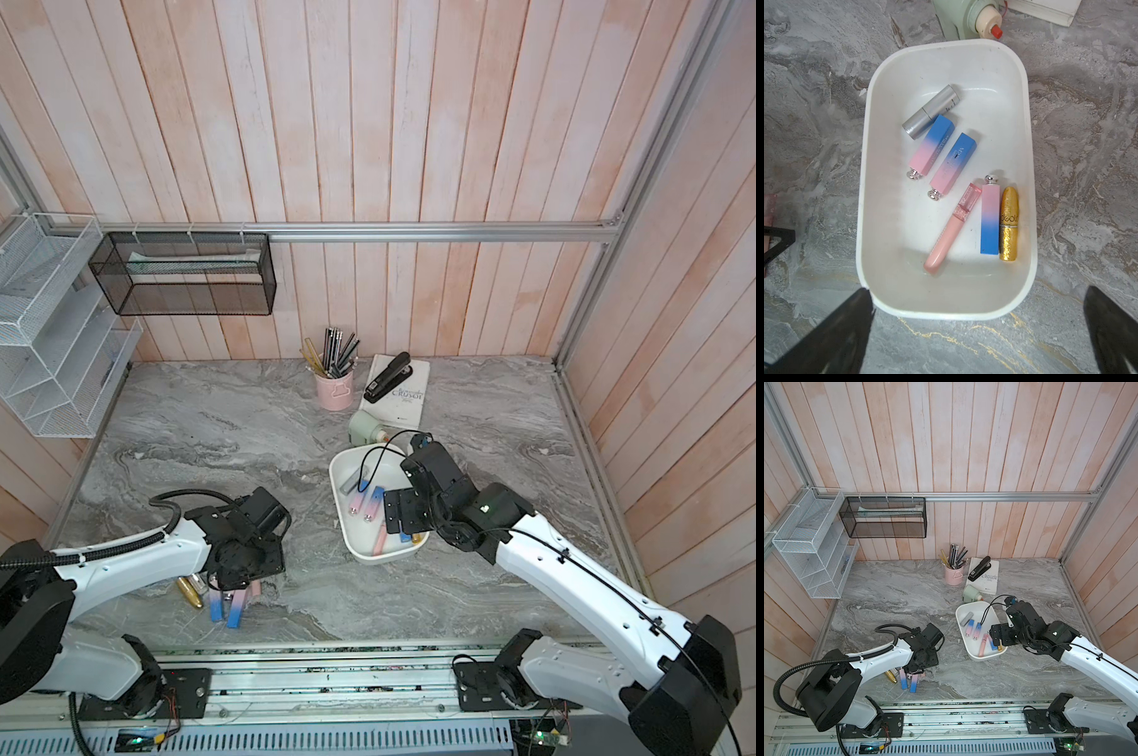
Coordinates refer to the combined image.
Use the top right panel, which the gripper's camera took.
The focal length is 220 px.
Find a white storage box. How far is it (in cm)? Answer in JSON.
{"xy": [915, 70], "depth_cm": 25.6}
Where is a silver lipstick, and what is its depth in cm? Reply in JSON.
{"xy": [933, 112], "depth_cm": 26.8}
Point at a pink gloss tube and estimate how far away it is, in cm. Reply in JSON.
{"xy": [953, 227], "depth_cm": 24.9}
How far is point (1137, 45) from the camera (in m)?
0.272
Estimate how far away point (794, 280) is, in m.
0.279
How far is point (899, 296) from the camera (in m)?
0.210
